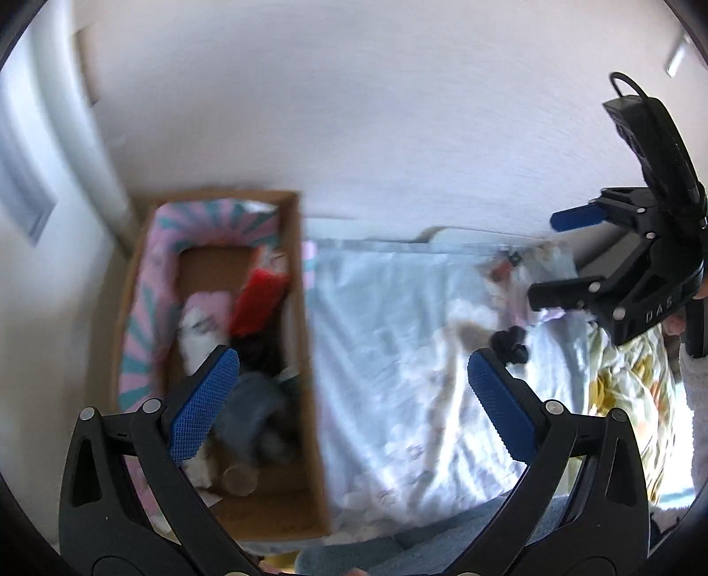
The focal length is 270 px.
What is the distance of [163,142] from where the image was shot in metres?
0.210

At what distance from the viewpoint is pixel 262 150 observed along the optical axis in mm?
243

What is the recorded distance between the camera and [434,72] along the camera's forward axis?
0.581 feet

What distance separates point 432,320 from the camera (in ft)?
1.202

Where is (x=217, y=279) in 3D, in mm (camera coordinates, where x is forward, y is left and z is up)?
(311, 170, 6)

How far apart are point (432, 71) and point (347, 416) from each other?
358 mm

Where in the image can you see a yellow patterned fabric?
[629, 390]

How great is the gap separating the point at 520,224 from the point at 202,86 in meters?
0.472

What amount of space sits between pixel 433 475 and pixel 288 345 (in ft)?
0.773

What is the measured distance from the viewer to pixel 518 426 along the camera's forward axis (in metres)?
0.065

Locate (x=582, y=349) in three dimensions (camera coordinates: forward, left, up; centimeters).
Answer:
(34.4, -40.4, -11.5)

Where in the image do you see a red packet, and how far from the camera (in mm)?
[257, 301], 246 mm

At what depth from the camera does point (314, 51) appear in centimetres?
16.0

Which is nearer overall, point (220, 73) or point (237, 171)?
point (220, 73)

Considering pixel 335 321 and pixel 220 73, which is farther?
pixel 335 321

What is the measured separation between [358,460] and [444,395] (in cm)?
13.6

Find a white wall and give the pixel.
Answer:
(354, 111)

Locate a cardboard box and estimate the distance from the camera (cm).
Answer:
(305, 355), 22.4 cm

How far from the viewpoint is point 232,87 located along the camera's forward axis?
7.00 inches

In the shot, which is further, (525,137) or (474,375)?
(525,137)

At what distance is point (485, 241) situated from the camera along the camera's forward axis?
1.362 ft
